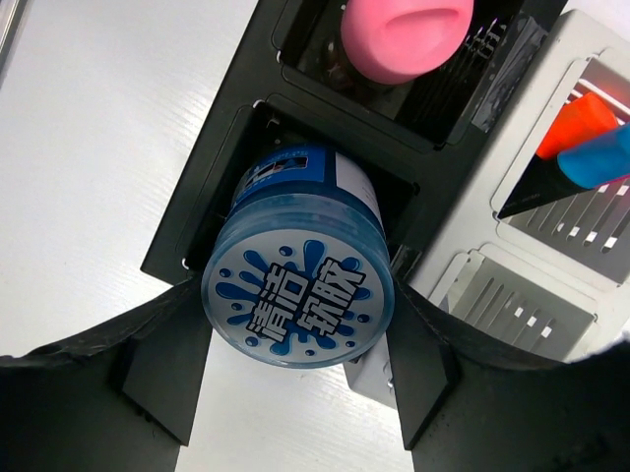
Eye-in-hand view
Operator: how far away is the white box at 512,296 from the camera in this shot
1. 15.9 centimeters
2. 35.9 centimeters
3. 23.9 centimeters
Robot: 3. 23.9 centimeters
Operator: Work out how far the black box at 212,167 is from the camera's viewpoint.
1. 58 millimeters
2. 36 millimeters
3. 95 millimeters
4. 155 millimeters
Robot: 4. 155 millimeters
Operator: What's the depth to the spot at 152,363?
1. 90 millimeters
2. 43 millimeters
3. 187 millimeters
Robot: 1. 90 millimeters
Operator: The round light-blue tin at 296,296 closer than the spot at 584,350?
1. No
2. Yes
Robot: 2. Yes
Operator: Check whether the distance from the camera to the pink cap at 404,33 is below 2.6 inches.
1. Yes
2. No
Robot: 2. No
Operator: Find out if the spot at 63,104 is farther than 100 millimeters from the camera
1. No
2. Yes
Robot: 2. Yes
